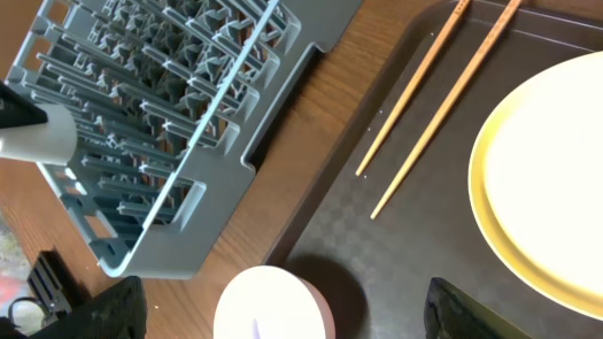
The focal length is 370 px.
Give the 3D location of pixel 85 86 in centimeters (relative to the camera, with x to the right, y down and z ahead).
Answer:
(-35.4, -13.6, 58.9)

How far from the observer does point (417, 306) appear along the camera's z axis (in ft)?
1.038

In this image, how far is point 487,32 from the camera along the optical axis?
336 mm

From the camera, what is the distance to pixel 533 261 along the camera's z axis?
0.282 meters

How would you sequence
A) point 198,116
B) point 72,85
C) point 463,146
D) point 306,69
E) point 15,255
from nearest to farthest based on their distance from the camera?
point 463,146 < point 306,69 < point 198,116 < point 72,85 < point 15,255

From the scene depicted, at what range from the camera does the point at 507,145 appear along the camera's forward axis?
305 mm

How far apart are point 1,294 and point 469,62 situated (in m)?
1.189

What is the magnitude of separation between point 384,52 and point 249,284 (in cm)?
26.8

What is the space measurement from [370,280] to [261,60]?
0.771ft

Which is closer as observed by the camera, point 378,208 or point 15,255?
point 378,208

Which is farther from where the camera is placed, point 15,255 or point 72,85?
point 15,255

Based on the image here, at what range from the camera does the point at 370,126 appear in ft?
1.219

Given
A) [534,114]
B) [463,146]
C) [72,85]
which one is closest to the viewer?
[534,114]

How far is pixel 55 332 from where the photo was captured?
0.068 m

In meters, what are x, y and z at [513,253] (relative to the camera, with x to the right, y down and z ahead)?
(0.158, 0.063, 0.286)

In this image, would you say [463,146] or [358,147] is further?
[358,147]

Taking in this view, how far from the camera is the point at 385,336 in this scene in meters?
0.323

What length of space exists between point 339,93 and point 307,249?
0.546 ft

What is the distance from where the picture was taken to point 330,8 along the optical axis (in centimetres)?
38.4

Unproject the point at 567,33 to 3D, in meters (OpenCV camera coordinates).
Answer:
(0.210, -0.107, 0.305)

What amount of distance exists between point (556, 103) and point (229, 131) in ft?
0.926

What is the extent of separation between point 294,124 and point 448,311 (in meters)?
0.349

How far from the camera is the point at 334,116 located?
39.6 cm
